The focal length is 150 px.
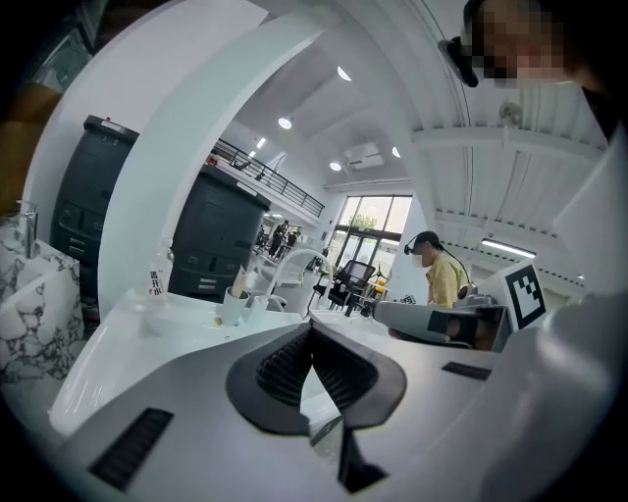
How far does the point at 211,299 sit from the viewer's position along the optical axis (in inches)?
30.25

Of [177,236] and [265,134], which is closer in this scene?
[177,236]

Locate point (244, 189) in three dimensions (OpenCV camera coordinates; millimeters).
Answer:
(-349, -323, 699)

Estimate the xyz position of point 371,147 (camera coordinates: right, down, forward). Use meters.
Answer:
(2.048, -3.607, 4.300)

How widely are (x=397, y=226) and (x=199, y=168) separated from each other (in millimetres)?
5702

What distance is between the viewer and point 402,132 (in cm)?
119.4

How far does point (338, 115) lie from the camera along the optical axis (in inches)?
139.08

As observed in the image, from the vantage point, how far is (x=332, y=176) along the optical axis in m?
6.79

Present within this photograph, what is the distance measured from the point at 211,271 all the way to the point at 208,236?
19.7 centimetres

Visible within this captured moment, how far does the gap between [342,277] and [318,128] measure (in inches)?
203.92

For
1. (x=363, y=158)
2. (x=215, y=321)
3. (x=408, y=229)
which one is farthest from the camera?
(x=363, y=158)

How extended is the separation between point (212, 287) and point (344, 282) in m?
1.73

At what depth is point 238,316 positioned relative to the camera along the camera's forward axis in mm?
451

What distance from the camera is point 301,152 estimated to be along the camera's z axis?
5638 millimetres

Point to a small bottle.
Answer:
(157,282)

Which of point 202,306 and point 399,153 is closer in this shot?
point 202,306

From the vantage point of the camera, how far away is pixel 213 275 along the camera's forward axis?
748 mm

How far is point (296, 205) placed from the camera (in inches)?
261.28

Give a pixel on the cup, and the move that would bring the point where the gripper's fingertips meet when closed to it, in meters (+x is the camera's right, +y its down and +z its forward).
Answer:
(235, 309), offset (-0.257, 0.134, 0.321)
